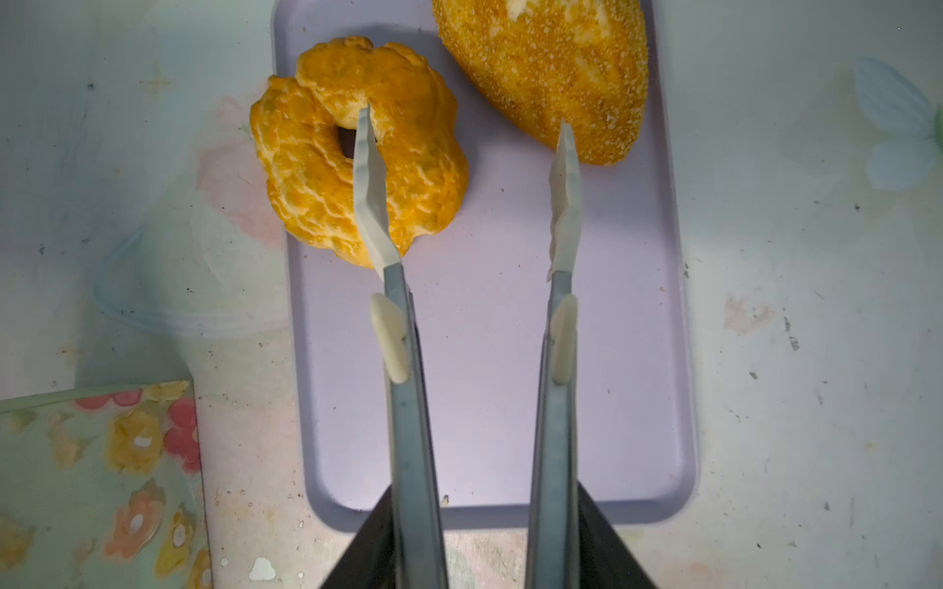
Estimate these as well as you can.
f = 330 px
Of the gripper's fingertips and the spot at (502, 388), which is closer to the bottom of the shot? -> The gripper's fingertips
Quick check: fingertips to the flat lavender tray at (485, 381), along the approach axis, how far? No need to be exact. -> ~5 inches
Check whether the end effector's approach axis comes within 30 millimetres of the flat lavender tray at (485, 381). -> No
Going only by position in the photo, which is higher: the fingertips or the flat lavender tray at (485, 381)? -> The flat lavender tray at (485, 381)
